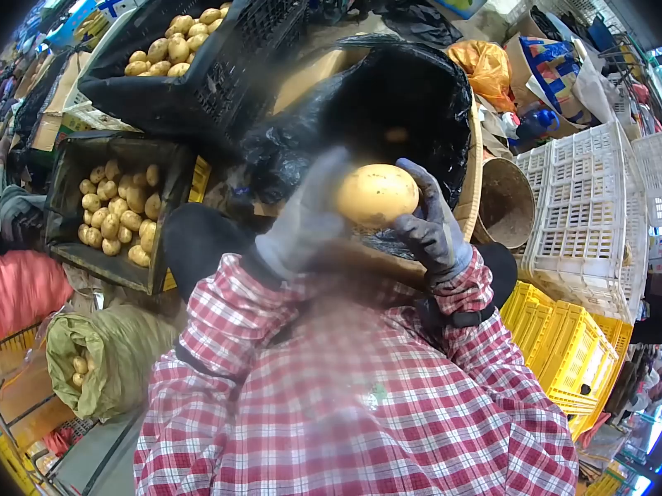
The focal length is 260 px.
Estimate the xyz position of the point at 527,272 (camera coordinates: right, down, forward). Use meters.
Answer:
(0.545, 0.064, 0.552)

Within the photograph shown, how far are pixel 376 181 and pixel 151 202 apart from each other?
722 mm

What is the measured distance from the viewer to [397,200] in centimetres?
26.7

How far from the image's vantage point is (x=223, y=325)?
0.837 feet

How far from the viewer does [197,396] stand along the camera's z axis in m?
0.20

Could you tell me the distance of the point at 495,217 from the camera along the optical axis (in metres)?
0.74

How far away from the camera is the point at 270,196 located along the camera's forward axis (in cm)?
40.7

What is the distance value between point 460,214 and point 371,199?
29.6cm

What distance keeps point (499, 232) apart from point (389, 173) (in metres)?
0.65

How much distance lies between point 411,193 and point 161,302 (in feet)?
2.73

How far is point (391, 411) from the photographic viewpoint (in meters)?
0.18

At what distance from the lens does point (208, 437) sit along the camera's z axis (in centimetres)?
15.4

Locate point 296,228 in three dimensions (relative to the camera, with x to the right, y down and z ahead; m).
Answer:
(-0.035, -0.021, 0.265)

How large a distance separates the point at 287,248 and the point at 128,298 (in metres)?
0.79

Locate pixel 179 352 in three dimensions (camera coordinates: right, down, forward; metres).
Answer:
(-0.184, 0.126, 0.251)

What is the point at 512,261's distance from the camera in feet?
1.31

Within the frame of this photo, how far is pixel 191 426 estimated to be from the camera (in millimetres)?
160

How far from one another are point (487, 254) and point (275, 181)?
1.273 ft
